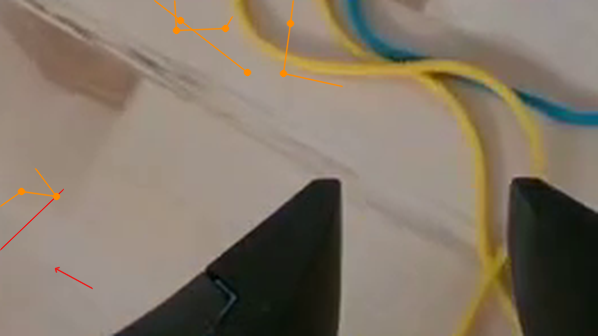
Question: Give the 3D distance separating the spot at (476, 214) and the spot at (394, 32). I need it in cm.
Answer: Between the spot at (476, 214) and the spot at (394, 32), the distance is 4.6 cm.

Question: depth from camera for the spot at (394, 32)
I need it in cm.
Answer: Along the camera's viewing axis, the spot at (394, 32) is 16.7 cm out.

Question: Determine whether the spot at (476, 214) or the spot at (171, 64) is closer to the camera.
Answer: Between the spot at (476, 214) and the spot at (171, 64), the lens is nearest to the spot at (476, 214).

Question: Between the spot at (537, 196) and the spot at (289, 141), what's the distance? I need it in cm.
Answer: The spot at (537, 196) and the spot at (289, 141) sit about 8.4 cm from each other.

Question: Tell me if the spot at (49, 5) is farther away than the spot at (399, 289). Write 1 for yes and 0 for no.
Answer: 1

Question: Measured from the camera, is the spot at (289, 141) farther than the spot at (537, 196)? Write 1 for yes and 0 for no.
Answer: 1

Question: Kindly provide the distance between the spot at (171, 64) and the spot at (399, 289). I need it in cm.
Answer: The Euclidean distance from the spot at (171, 64) to the spot at (399, 289) measures 7.9 cm.

